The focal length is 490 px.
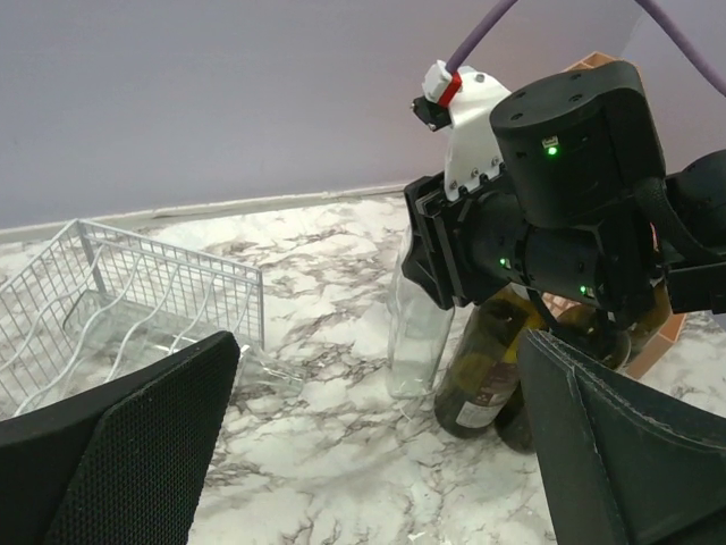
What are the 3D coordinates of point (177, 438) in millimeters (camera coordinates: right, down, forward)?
(-41, 37, 111)

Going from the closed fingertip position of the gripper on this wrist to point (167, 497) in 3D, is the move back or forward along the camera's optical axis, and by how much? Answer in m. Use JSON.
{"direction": "back", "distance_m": 0.042}

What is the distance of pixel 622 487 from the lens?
81mm

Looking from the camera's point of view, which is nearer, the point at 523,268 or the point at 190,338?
the point at 523,268

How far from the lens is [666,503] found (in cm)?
6.7

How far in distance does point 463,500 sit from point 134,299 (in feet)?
1.54

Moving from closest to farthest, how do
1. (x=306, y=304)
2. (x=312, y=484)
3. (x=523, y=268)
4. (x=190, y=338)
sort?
(x=523, y=268)
(x=312, y=484)
(x=190, y=338)
(x=306, y=304)

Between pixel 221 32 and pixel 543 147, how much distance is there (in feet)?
1.77

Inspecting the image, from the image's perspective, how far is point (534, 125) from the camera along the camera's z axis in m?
0.21

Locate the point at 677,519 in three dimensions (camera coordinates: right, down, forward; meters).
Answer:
(0.044, 0.035, 0.065)

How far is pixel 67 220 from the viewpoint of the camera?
736mm

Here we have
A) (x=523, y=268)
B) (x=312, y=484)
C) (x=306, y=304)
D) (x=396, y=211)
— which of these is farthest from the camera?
(x=396, y=211)

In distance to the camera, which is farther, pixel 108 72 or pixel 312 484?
pixel 108 72

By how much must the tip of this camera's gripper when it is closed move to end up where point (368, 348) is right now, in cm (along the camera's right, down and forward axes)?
(0.4, 7.7, 49.1)

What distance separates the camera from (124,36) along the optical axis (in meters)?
0.60

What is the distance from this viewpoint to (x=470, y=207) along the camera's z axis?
31.7cm

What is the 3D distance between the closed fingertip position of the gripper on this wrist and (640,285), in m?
0.18

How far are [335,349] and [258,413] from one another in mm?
126

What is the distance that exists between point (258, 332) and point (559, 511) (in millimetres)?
555

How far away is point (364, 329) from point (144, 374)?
0.56 metres

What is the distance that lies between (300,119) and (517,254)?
1.789 ft

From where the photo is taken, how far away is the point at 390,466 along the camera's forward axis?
53.3 cm

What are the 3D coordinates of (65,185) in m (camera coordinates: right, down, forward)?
(-0.404, -0.118, 0.699)

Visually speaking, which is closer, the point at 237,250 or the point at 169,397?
the point at 169,397

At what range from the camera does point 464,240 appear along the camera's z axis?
12.76 inches

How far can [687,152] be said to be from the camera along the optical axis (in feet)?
2.67

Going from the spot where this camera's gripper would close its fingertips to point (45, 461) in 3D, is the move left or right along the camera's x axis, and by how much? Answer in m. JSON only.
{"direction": "left", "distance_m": 0.048}
